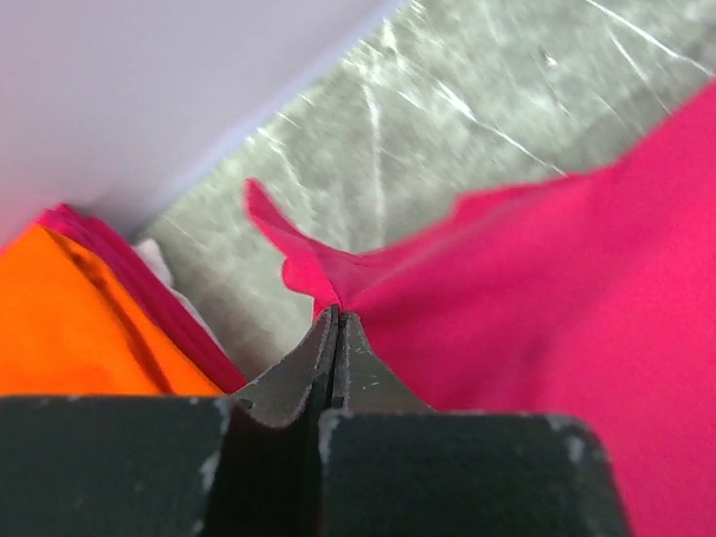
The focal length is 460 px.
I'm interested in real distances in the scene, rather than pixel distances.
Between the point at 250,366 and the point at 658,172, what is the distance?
246 millimetres

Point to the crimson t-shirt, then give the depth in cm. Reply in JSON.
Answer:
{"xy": [550, 277], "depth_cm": 21.7}

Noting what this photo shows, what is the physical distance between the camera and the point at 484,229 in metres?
0.212

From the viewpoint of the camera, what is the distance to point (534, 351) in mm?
218

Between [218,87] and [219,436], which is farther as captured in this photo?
[218,87]

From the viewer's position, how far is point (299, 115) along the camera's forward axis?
297mm

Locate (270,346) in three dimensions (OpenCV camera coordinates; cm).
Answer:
(-5.3, 4.7, 28.0)

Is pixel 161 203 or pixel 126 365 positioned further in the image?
pixel 161 203

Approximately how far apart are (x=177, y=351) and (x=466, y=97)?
0.720 feet

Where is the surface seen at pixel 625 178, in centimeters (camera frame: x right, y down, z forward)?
(13.4, -4.5, 22.7)

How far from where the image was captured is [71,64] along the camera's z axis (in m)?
0.193

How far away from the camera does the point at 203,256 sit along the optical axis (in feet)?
0.964

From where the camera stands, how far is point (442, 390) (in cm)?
21.2

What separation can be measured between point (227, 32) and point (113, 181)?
0.106 metres

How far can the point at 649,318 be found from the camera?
0.716 feet

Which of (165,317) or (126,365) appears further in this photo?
(165,317)

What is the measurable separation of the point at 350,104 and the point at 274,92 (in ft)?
0.160

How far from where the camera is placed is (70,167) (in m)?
0.234
